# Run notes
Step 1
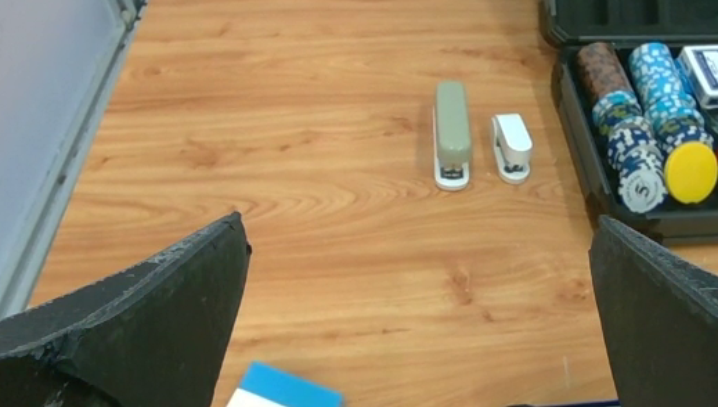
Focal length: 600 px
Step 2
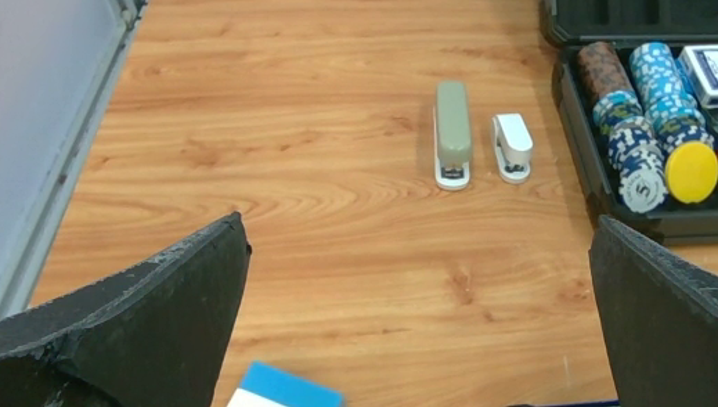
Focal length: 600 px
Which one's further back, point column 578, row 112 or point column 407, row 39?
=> I think point column 407, row 39.
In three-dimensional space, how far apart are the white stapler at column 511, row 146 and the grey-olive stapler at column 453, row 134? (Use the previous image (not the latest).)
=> I get 5.0 cm.
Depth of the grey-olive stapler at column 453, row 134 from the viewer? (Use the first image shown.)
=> About 48.7 cm.
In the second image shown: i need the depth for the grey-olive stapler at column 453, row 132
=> Depth: 49.1 cm.
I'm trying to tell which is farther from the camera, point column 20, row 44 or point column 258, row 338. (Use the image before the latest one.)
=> It would be point column 20, row 44.
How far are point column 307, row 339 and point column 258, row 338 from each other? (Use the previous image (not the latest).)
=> I get 3.5 cm.
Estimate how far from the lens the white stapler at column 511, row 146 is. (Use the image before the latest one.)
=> That's 48.8 cm.
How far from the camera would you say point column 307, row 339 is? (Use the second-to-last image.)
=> Somewhere near 43.8 cm.
